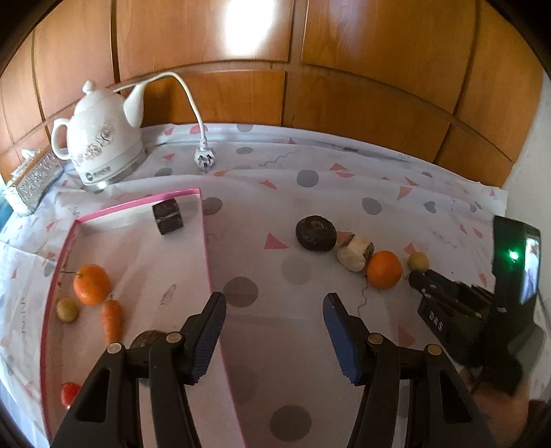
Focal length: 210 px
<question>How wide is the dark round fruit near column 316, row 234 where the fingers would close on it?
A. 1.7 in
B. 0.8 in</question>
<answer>A. 1.7 in</answer>
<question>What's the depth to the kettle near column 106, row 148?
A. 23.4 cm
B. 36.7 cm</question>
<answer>A. 23.4 cm</answer>
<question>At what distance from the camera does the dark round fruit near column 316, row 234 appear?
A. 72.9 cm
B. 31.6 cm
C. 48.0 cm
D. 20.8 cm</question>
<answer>D. 20.8 cm</answer>
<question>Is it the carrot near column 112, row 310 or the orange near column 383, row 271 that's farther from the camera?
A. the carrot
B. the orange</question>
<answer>B. the orange</answer>
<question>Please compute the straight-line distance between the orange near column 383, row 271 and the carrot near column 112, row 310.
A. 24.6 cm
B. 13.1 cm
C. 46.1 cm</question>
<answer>A. 24.6 cm</answer>
